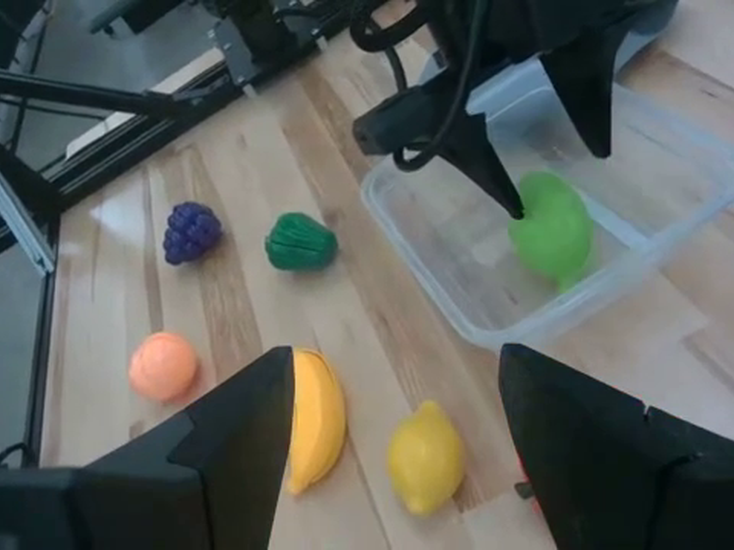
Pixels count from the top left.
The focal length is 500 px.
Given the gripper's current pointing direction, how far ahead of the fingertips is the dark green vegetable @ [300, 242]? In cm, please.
I'd say 28.6 centimetres.

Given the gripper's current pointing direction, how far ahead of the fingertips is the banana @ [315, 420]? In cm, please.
I'd say 16.4 centimetres.

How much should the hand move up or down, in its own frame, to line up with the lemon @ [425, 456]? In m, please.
For the arm to point straight at the lemon @ [425, 456], its up/down shift in gripper coordinates is 0.125 metres down.

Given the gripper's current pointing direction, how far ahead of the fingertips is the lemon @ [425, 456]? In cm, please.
I'd say 11.8 centimetres.

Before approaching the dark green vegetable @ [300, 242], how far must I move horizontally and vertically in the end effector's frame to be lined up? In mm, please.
It's 52 millimetres to the left and 57 millimetres down.

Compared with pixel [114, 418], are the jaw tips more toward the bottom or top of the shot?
The jaw tips are closer to the top edge than pixel [114, 418].

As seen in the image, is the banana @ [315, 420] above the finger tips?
No.

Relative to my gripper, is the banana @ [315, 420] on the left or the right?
It's left for the banana @ [315, 420].

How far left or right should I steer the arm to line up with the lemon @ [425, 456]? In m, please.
Around 0.029 metres to the right.

